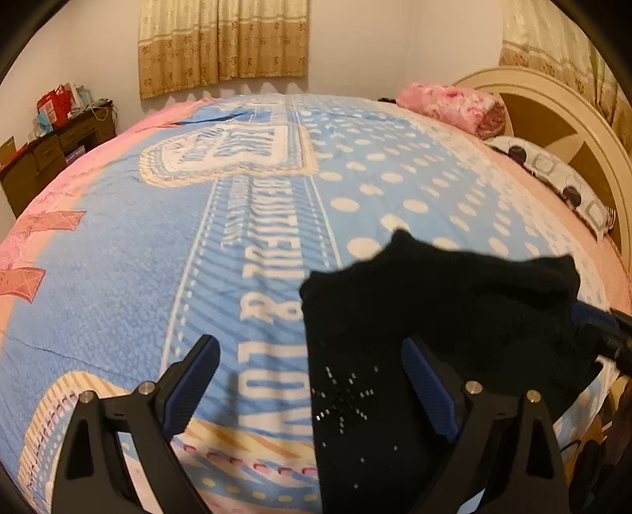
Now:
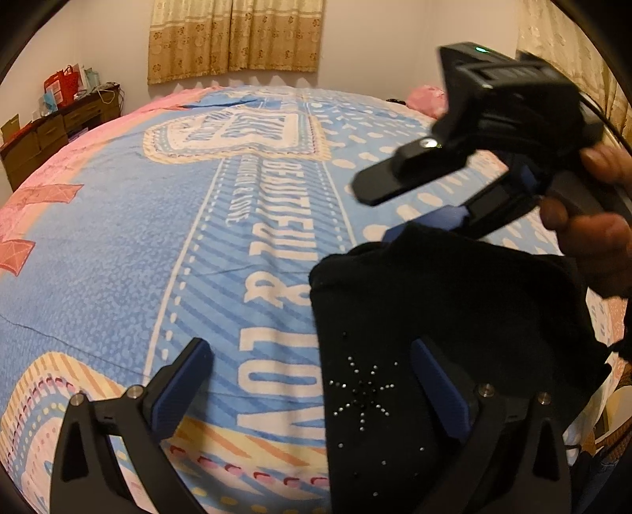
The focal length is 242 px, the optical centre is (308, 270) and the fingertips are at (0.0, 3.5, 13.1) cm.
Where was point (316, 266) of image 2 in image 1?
[305, 282]
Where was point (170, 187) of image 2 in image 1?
[168, 212]
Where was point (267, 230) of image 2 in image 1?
[258, 252]
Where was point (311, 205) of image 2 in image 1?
[298, 223]
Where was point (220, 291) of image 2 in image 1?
[219, 311]
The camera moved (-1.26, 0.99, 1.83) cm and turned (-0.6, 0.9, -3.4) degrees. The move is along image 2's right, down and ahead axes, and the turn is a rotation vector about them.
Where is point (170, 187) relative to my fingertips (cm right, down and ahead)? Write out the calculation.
Same point in image 1: (168, 212)
Lens distortion: too large to triangulate
Depth by eye: about 21.1 cm
Right of the camera: about -14.4 cm
Down from the camera: about -8.6 cm
Offset = (right, down, depth) - fingertips = (-14.4, -8.6, 21.1) - (0.0, 3.5, 13.1) = (-14.4, -12.1, 8.0) cm
Would closing now pinch that exact spot? no
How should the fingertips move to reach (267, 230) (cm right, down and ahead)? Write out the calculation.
Same point in image 1: (258, 252)
Lens distortion: small
Without the rotation = (258, 252) rotated by (0.6, -0.9, 3.4) degrees = (255, 246)
Disparity in y = 246 - 230 = 16 px
Pixels from centre = 246 - 270 = -24 px
Depth = (focal length * move down - pixels from centre * move ahead) / disparity = (242 * 0.99 - (-24) * 1.83) / 16 = (239.58 - (-43.92)) / 16 = 283.5 / 16 = 17.7 cm
Right of the camera = (x - centre x) * depth / focal length = (267 - 308) * 17.7 / 242 = -3.0 cm
Down from the camera = (y - centre y) * depth / focal length = (230 - 270) * 17.7 / 242 = -2.9 cm
Offset = (right, down, depth) - fingertips = (-3.0, -2.9, 17.7) - (0.0, 3.5, 13.1) = (-3.0, -6.4, 4.6) cm
Would closing now pinch that exact spot? no
